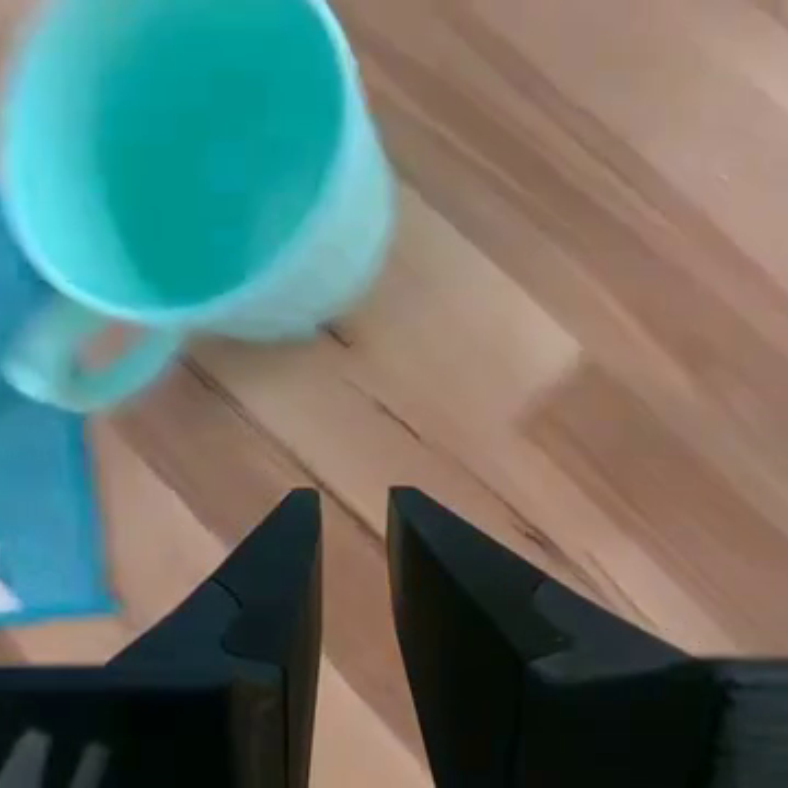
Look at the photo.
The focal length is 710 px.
Determine the left-right offset of the light turquoise mug at 182,163 from the fingertips. (in cm) Answer in JSON. Count right as positive.
=> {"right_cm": -4.6}
Using the camera on my hand, how far up or down is the light turquoise mug at 182,163 from where I point in cm? Answer in JSON. Count up as positive.
=> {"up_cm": 4.6}
How far forward until the jaws are level with the light turquoise mug at 182,163 in cm? Answer in JSON.
=> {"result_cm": 14.6}
